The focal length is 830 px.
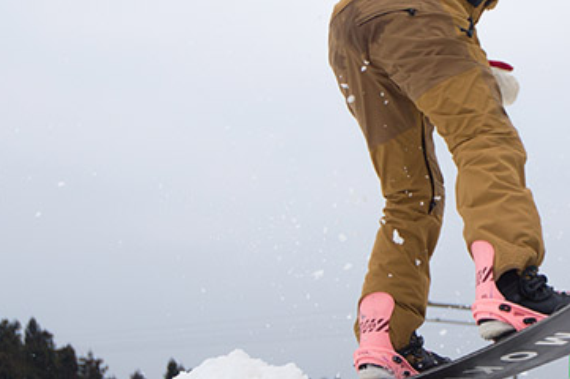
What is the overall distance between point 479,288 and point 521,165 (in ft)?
1.48

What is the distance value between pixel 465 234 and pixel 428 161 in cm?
71

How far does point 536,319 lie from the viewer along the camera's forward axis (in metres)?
2.49

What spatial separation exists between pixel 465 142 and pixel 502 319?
2.07 feet

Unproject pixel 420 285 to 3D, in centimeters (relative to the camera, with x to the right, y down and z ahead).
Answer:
(56, 40, 340)

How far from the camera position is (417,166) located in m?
3.41

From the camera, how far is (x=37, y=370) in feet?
48.0

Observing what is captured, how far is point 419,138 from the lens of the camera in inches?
135

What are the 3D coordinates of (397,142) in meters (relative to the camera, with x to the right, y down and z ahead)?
(0.47, -0.19, 3.42)

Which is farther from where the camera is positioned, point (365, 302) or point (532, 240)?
point (365, 302)

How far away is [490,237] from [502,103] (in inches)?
27.5

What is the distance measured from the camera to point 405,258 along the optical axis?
3.39 m

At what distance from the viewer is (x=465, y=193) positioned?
9.02 ft

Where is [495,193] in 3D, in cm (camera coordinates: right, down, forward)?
(69, 1, 267)

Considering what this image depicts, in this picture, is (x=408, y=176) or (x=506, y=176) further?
(x=408, y=176)

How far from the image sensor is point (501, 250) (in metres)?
2.60

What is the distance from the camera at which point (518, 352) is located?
8.48 ft

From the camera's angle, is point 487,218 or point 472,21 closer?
point 487,218

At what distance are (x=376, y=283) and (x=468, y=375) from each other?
636 mm

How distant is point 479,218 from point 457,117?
1.25 feet

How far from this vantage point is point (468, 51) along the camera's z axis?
2922 mm
